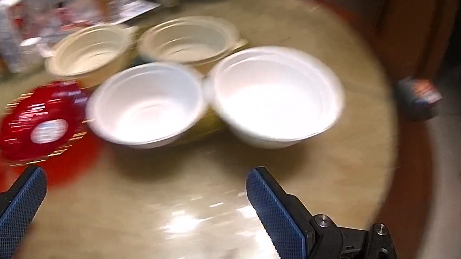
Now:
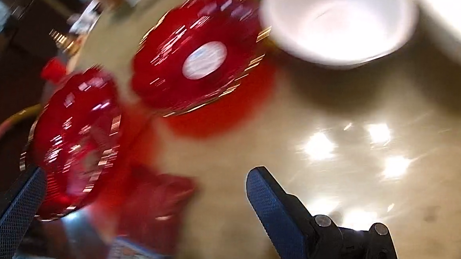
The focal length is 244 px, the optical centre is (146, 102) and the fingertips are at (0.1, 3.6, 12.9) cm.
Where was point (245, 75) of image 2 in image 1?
[70, 145]
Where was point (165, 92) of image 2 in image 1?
[16, 149]
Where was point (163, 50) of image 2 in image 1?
[20, 118]
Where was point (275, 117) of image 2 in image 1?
[94, 180]
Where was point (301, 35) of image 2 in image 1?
[115, 123]
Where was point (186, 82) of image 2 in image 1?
[32, 144]
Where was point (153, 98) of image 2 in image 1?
[7, 153]
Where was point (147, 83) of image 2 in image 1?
[4, 141]
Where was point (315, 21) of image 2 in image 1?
[136, 112]
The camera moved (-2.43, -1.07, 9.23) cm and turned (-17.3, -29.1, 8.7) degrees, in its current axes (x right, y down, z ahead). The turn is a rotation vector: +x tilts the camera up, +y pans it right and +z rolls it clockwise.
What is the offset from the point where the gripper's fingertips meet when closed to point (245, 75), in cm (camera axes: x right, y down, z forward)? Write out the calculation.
In image 1: (70, 145)
Lens distortion: too large to triangulate
Depth by eye ≈ 18.2 cm
Right of the camera ≈ 7.9 cm
Down from the camera ≈ -2.2 cm
From the fingertips = (right, down, depth) − fingertips = (7.9, -2.2, 18.2) − (0.1, 3.6, 12.9) = (7.8, -5.8, 5.3) cm
If I closed now, would that point be between the fingertips? no
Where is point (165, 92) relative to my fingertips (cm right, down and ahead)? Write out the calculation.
In image 1: (16, 149)
Lens distortion: too large to triangulate
Depth by eye ≈ 25.4 cm
Right of the camera = (x − centre x) × depth ÷ focal length = (165 − 146) × 25.4 ÷ 244 = 2.0 cm
Down from the camera = (y − centre y) × depth ÷ focal length = (92 − 102) × 25.4 ÷ 244 = -1.0 cm
From the fingertips = (right, down, depth) − fingertips = (2.0, -1.0, 25.4) − (0.1, 3.6, 12.9) = (1.9, -4.6, 12.5) cm
If I closed now, would that point be between the fingertips? no
